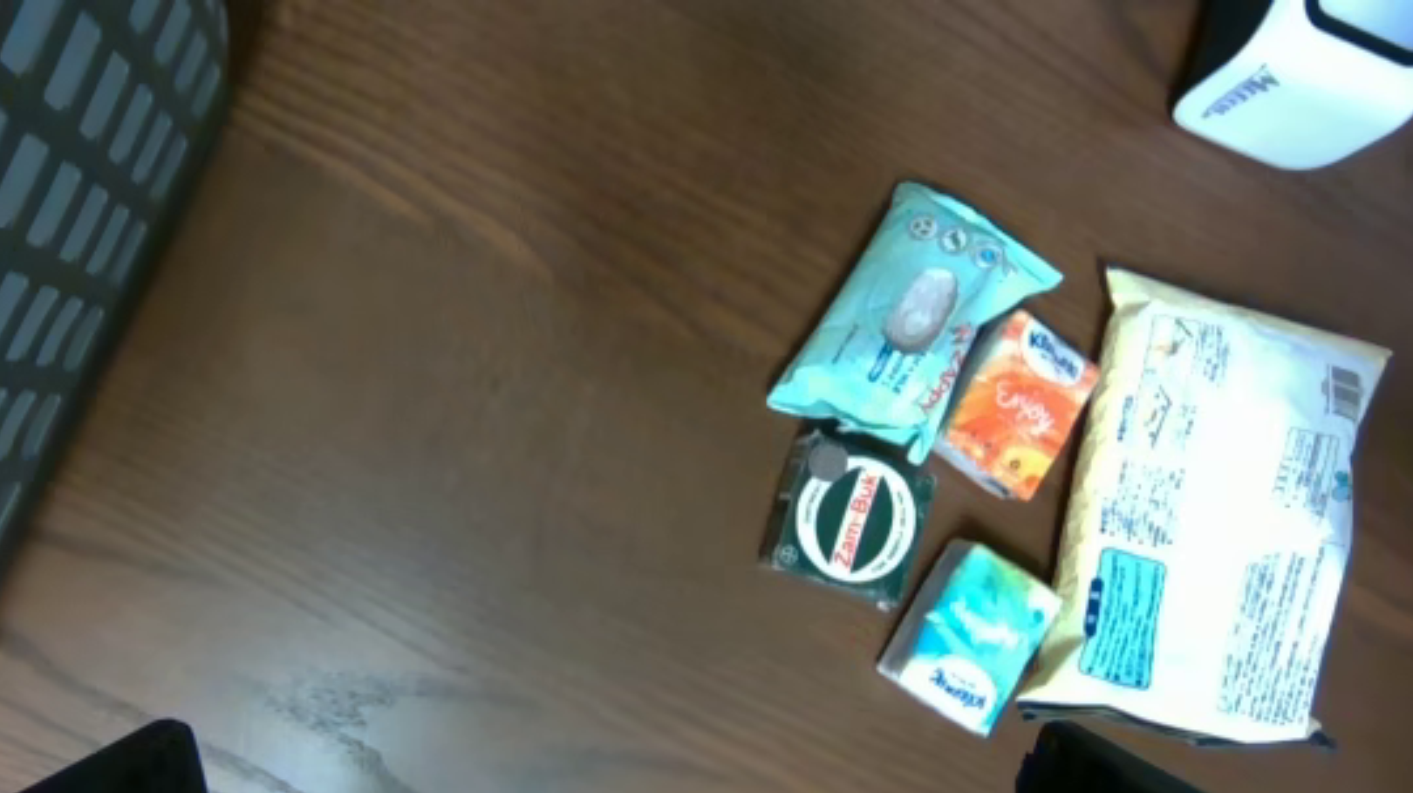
Does the small orange packet measure under 0.12 meters across?
[A] No
[B] Yes

[B] Yes

what's the camera-frame offset from the small orange packet near (1032,380) to the white barcode scanner near (1312,79) (left/right, up/down, forward/back)?
[A] 0.13 meters to the left, 0.14 meters up, 0.00 meters back
[B] 0.13 meters to the right, 0.14 meters up, 0.00 meters back
[C] 0.13 meters to the right, 0.14 meters down, 0.00 meters back
[D] 0.13 meters to the left, 0.14 meters down, 0.00 meters back

[B] 0.13 meters to the right, 0.14 meters up, 0.00 meters back

